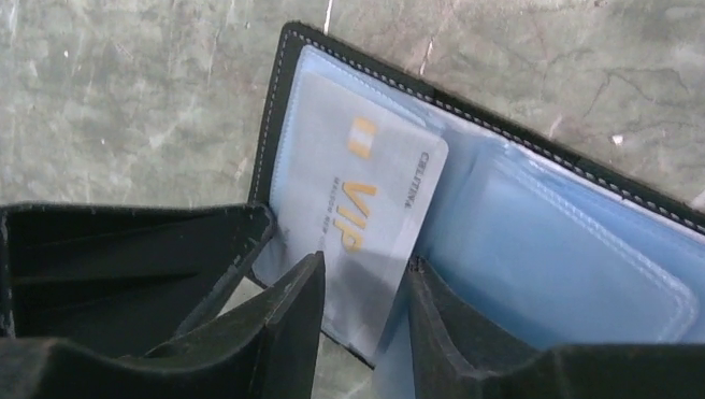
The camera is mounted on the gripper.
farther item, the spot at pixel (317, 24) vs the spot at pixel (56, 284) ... the spot at pixel (317, 24)
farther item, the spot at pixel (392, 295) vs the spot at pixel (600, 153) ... the spot at pixel (392, 295)
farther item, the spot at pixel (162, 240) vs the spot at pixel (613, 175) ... the spot at pixel (162, 240)
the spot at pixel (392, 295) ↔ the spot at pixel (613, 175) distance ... 76 millimetres
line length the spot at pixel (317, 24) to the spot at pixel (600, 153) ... 94 millimetres
